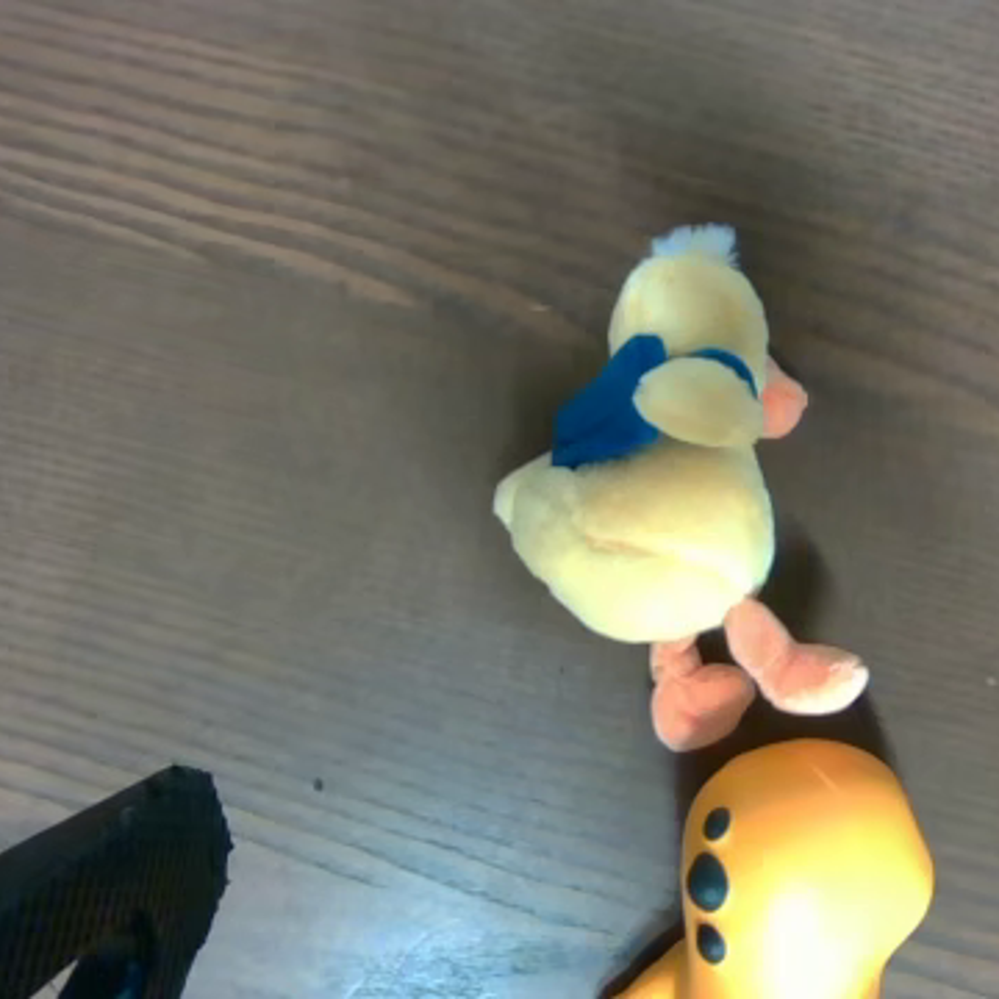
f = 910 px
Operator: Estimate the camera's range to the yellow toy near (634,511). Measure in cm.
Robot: Roughly 23.0 cm from the viewpoint.
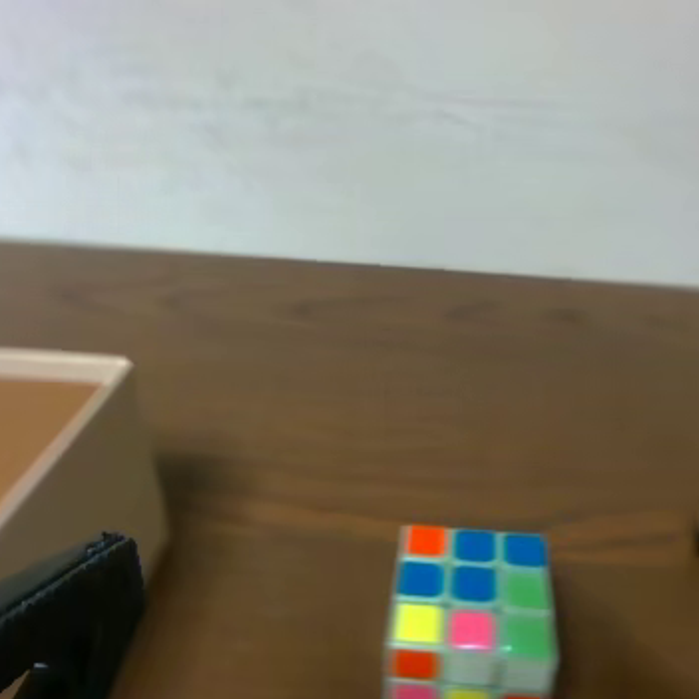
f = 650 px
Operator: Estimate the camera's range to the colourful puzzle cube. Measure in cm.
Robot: Roughly 21.1 cm from the viewpoint.
